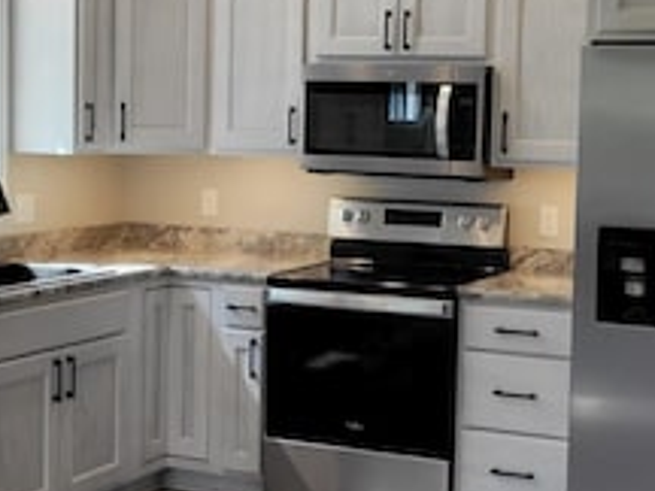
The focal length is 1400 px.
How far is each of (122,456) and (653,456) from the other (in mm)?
1843

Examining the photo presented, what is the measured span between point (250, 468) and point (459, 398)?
860mm

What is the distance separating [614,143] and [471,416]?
1073 millimetres

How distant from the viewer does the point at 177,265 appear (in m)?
5.18

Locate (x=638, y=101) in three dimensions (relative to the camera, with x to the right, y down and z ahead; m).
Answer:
(0.93, -0.43, 4.16)

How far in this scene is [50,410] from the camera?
457cm

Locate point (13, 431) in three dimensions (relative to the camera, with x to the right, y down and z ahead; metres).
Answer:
(-0.98, 0.58, 4.41)

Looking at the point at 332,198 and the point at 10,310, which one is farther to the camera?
the point at 332,198

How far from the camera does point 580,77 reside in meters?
4.41

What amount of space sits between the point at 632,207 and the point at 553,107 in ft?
2.34

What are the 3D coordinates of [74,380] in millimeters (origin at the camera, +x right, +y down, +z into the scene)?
(-838, 446, 4668)

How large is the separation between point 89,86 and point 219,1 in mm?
591

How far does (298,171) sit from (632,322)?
1.79 meters

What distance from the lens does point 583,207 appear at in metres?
4.27

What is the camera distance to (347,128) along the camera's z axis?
16.7 ft

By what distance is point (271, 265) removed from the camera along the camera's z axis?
17.4 ft

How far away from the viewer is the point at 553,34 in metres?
4.78

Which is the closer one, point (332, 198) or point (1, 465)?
point (1, 465)

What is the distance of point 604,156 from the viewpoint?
4.23 metres

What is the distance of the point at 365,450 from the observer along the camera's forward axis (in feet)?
15.9

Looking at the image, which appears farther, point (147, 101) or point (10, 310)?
point (147, 101)
